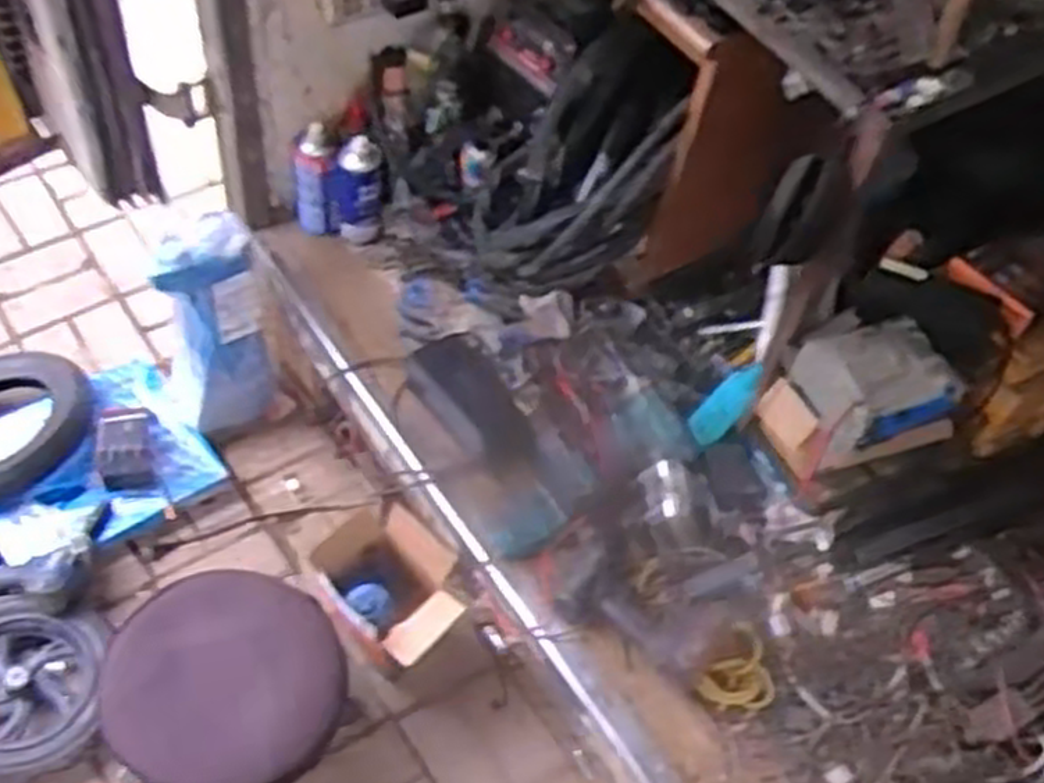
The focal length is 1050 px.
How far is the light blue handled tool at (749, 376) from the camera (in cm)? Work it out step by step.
Edge pixels: (791, 278), (697, 448)
Physical size parallel to the image plane ≈ 25.5 cm
Size in the image = √((791 - 697)² + (448 - 278)²) = 194 px
Depth = focal length × physical size / size in the image = 1050 × 25.5 / 194 = 138.0 cm
